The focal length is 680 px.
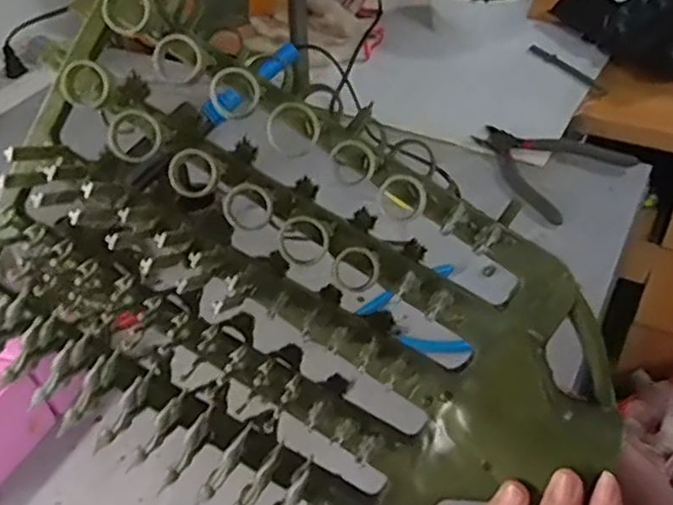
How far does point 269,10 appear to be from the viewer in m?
1.022

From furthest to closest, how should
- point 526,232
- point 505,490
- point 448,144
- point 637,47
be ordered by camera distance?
point 637,47 > point 448,144 > point 526,232 > point 505,490

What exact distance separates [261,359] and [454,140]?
522 mm

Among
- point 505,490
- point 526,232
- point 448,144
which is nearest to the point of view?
point 505,490

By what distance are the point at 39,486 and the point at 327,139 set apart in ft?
1.189

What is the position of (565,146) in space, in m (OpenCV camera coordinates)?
(0.261, -0.120, 0.773)

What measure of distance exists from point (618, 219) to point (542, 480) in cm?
48.8

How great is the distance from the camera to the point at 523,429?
12.84 inches

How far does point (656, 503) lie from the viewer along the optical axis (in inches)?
14.59

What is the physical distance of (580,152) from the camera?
765mm

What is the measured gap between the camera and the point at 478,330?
33.7 centimetres

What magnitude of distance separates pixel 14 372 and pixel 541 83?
728 mm

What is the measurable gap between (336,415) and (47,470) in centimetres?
28.7

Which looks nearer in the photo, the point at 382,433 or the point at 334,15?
the point at 382,433

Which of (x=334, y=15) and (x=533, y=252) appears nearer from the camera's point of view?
(x=533, y=252)

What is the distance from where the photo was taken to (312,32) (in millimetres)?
964

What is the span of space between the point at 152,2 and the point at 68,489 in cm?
36.1

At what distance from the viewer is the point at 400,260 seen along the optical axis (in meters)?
0.340

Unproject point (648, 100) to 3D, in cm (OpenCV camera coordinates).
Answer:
(37.8, -18.4, 82.4)

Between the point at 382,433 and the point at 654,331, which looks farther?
the point at 654,331

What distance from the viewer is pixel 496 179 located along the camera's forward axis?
0.749 m

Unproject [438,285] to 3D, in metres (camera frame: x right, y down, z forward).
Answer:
(0.051, 0.016, 0.340)

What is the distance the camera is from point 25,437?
1.736 ft
